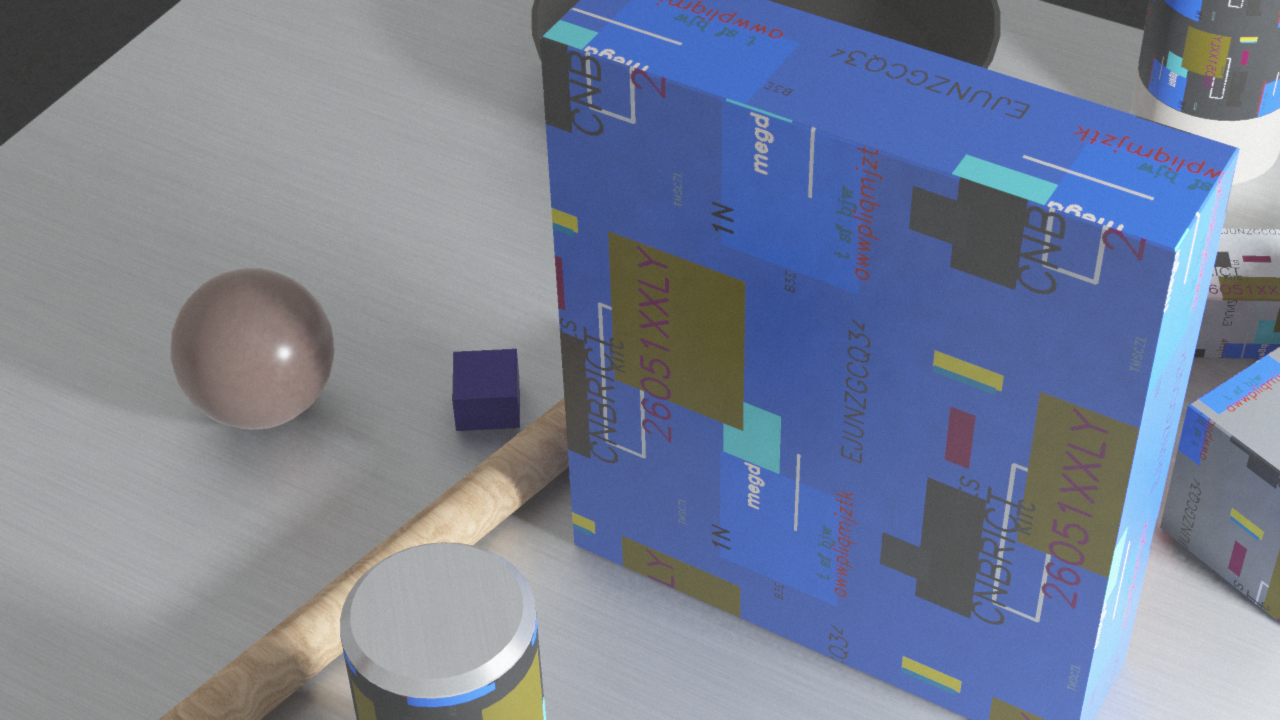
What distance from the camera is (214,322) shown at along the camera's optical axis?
2.919 ft

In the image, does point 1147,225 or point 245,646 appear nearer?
point 1147,225

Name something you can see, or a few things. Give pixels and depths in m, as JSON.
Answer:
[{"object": "ball", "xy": [252, 348], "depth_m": 0.887}]

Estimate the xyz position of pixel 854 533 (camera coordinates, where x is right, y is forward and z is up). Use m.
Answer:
(0.079, 0.779, -0.064)

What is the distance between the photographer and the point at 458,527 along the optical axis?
0.863m

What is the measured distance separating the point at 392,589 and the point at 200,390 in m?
0.223

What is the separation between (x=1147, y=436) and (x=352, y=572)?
326mm

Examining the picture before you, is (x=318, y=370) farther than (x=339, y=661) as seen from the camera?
Yes

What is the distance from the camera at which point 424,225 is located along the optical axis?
3.389 feet

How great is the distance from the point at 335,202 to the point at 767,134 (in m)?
0.419

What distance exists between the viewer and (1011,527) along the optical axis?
732 millimetres

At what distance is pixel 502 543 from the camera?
2.903 feet

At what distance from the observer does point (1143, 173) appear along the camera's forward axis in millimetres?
643

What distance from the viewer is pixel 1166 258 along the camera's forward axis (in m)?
0.621

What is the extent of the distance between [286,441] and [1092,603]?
373mm

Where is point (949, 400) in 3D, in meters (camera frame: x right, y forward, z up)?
(0.104, 0.708, -0.014)

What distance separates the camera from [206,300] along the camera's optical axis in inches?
35.33
